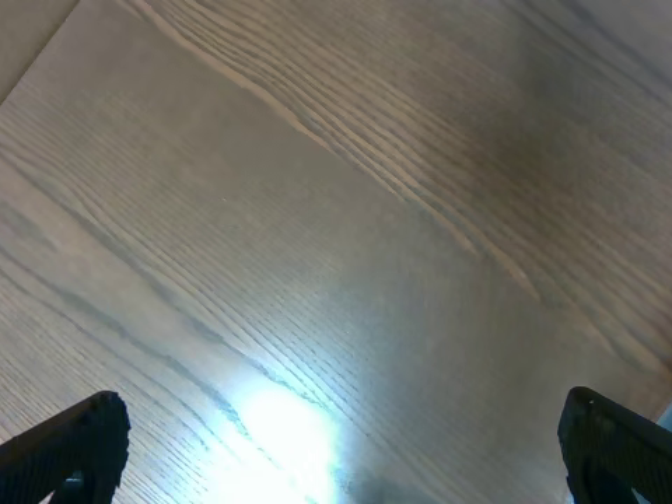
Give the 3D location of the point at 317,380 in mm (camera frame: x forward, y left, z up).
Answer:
(391, 16, -110)

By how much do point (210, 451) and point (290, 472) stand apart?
0.072 meters

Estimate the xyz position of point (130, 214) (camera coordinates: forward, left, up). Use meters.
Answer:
(0.417, 0.189, 0.034)

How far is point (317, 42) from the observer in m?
0.416

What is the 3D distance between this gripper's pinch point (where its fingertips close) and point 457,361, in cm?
31.2

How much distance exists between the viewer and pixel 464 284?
0.388 metres

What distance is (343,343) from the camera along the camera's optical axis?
15.44 inches

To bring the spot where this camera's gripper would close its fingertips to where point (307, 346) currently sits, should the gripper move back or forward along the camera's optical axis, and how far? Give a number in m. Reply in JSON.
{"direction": "forward", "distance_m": 0.299}

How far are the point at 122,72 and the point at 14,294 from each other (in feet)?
0.764

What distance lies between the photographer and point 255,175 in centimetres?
41.1

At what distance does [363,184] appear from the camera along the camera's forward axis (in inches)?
15.83

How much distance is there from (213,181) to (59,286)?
17.4cm

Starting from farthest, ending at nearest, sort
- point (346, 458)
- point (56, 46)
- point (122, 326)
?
point (56, 46), point (122, 326), point (346, 458)

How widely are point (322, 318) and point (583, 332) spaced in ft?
0.716

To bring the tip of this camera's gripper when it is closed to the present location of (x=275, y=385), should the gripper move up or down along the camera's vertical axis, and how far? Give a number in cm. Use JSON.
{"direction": "down", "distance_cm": 8.2}

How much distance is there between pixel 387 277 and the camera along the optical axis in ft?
1.292

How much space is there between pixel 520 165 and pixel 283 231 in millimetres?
213

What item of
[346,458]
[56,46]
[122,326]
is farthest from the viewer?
[56,46]

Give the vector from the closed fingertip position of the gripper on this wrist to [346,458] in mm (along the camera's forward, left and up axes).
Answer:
(289, -10, -141)

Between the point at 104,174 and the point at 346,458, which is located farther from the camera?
the point at 104,174

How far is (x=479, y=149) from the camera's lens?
1.300 feet

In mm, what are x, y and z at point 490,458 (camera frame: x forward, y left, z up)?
(375, -128, -171)

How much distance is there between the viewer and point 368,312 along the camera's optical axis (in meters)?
0.393

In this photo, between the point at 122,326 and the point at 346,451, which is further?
the point at 122,326

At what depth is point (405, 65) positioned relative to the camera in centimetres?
40.8

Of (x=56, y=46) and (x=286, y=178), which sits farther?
(x=56, y=46)

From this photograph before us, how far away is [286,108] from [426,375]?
26.6 cm
